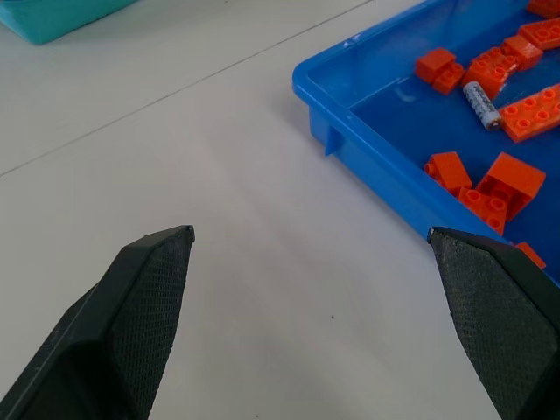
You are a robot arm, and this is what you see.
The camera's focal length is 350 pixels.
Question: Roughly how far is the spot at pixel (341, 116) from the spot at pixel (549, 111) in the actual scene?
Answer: 16.8 centimetres.

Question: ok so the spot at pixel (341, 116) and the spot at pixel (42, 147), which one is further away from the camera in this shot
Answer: The spot at pixel (42, 147).

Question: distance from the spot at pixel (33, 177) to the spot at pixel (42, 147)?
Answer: 3.0 centimetres.

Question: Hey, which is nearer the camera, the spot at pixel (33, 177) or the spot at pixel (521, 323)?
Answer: The spot at pixel (521, 323).

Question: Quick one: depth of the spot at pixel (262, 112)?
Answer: 28.7 centimetres.

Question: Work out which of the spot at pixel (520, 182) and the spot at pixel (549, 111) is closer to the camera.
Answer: The spot at pixel (520, 182).

